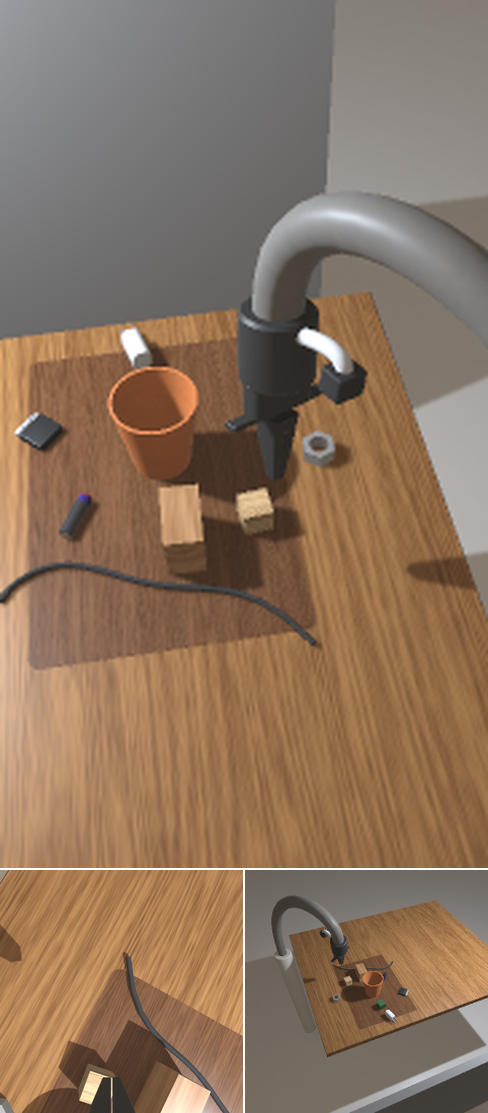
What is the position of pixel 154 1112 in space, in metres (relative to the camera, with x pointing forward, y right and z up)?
(0.210, 0.032, -0.117)

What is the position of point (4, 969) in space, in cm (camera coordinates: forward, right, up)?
(23.3, -12.9, 2.4)

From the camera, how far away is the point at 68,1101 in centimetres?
23.7

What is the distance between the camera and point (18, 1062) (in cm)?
22.8

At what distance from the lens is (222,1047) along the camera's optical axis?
0.284 m

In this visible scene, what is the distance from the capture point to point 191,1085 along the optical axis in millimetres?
211

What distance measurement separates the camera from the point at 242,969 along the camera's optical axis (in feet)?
0.986

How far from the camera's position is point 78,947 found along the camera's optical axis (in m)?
0.253

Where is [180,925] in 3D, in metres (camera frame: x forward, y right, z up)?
(0.285, 0.076, 0.085)

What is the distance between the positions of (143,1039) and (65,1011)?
99 millimetres

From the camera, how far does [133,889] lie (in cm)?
27.5

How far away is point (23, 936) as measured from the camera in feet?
0.789

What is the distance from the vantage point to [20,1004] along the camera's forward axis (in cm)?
23.4

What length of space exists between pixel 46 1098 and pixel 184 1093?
0.476ft
